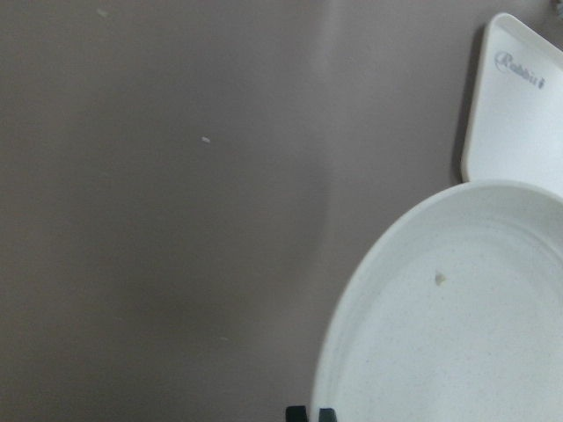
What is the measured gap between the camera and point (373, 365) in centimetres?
18.8

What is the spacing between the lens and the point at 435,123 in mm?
414

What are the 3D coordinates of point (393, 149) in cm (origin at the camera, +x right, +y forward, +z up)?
(10.6, 38.8, 6.1)

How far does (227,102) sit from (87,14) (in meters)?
0.11

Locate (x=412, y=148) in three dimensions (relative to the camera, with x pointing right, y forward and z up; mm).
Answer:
(127, 398, 64)

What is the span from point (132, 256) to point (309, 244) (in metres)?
0.14

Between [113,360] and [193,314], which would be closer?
[113,360]

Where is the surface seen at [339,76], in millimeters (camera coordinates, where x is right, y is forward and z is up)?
(52, 369, 124)

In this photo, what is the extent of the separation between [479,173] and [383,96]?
0.14 m

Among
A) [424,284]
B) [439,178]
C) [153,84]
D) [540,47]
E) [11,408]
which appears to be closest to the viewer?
[424,284]

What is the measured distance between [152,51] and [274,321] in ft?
0.74

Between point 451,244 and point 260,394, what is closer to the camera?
point 451,244

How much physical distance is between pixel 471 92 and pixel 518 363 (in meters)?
0.32

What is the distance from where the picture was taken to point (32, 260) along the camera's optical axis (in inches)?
10.17

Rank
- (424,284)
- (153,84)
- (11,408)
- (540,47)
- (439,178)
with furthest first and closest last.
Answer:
(540,47) > (439,178) > (153,84) > (11,408) > (424,284)

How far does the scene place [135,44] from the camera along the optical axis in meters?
0.30

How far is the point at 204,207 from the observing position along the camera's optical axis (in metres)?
0.31

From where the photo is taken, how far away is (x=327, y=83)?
14.29 inches

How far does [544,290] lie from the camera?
217 millimetres

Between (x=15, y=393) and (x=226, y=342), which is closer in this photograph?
(x=15, y=393)

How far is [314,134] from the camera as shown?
0.35m

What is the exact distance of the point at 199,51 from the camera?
0.32 m

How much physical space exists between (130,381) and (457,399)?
20.4 centimetres
